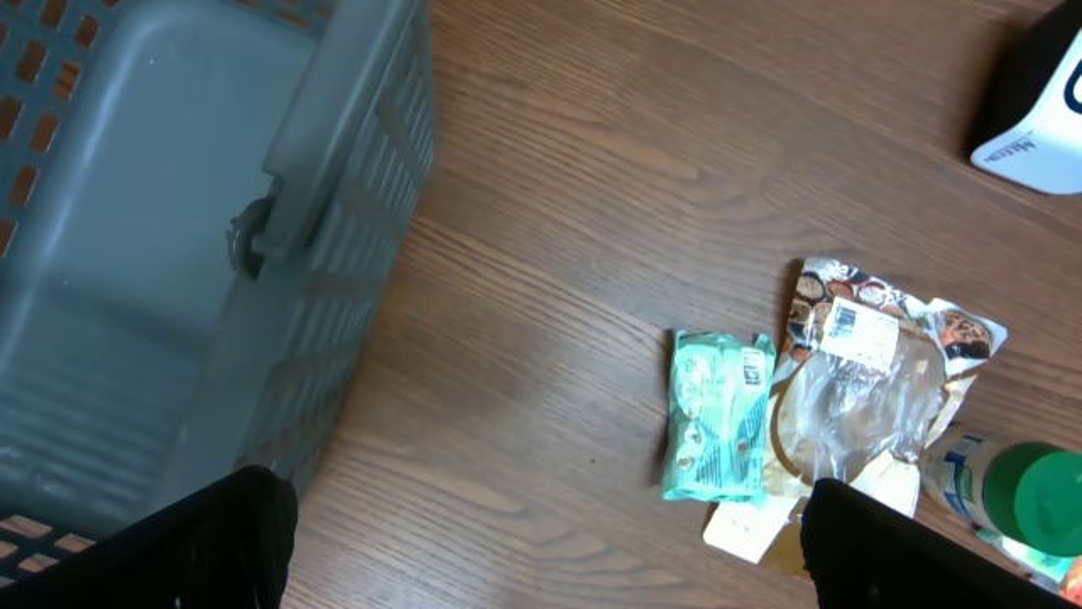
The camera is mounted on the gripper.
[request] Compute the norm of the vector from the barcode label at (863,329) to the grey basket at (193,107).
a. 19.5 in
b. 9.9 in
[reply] a
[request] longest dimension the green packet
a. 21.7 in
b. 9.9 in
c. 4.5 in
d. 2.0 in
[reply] c
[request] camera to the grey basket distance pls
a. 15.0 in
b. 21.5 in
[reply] a
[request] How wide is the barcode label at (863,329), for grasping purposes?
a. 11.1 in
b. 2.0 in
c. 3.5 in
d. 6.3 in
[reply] b
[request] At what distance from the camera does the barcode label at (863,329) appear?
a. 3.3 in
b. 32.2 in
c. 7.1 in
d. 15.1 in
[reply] d
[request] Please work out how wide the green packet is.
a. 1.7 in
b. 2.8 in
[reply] b
